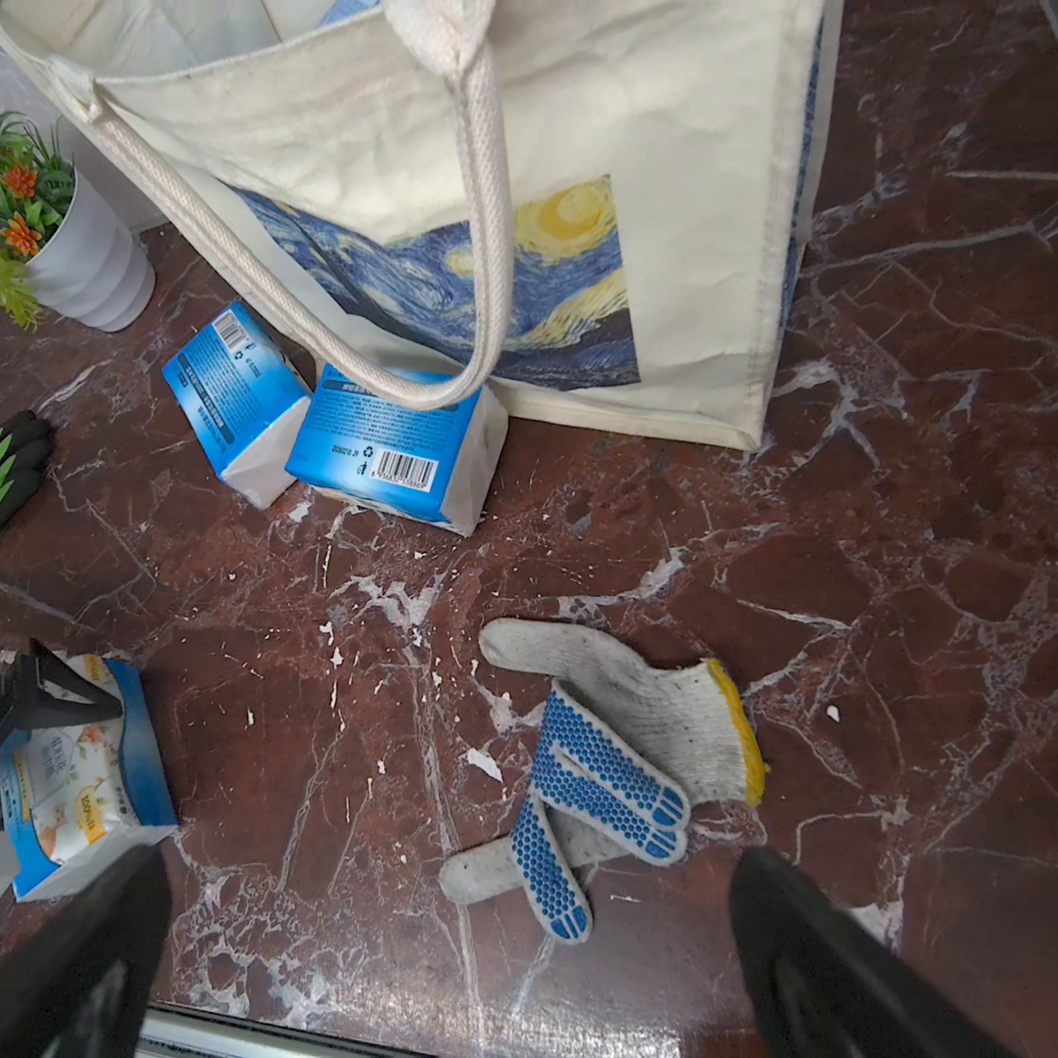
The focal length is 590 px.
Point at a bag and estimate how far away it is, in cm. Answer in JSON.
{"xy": [284, 130], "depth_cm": 20.8}
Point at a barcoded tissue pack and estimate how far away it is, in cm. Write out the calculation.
Location: (402, 460)
Edge pixels: (309, 411), (495, 467)
Size in the image = √((495 − 309)² + (467 − 411)²) = 194 px
Physical size ≈ 14.0 cm
Distance = focal length × physical size / size in the image = 590 × 14.0 / 194 = 42.6 cm
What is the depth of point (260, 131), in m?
0.211
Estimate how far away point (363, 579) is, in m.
0.461
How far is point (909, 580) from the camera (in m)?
0.334
